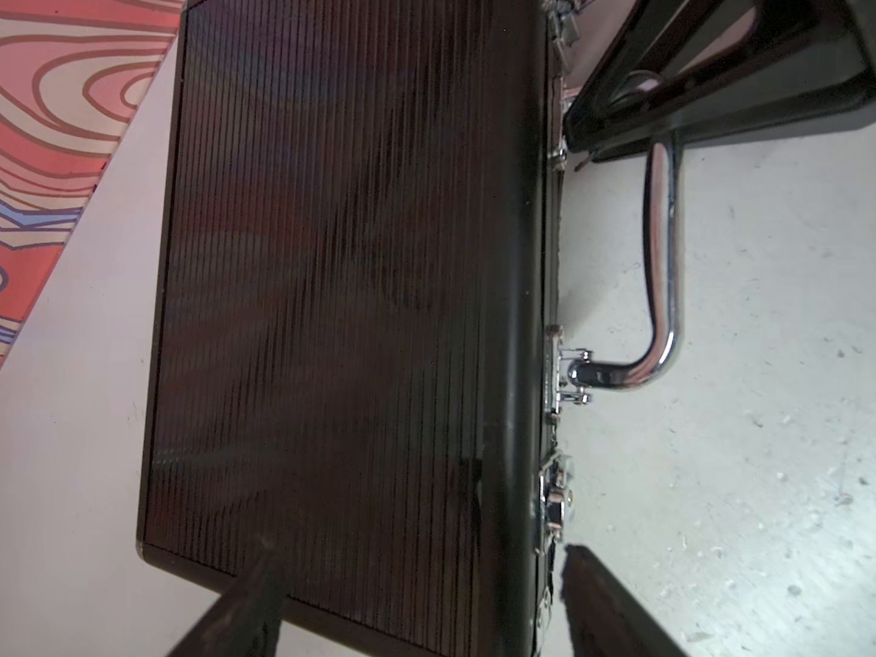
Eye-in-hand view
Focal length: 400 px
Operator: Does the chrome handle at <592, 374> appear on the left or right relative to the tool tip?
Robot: right
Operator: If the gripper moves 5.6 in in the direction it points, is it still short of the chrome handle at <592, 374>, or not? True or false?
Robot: false
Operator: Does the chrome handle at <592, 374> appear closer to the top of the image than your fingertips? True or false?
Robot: true
